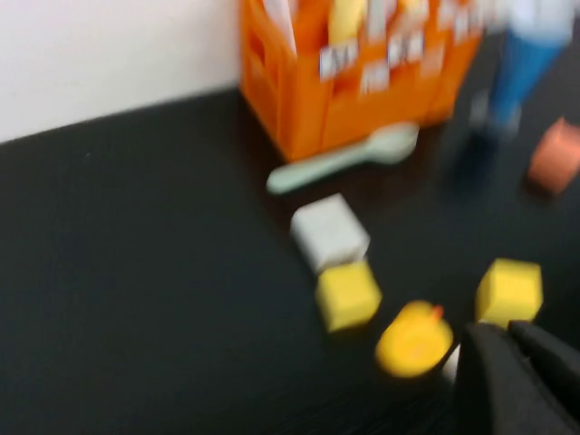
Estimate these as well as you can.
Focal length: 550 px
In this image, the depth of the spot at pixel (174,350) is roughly forty-two centimetres.
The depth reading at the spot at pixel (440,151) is fifty-seven centimetres.
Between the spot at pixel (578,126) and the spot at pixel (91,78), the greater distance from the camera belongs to the spot at pixel (578,126).
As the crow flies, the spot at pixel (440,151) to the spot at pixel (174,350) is thirty-four centimetres.
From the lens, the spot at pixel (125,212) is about forty-nine centimetres away.
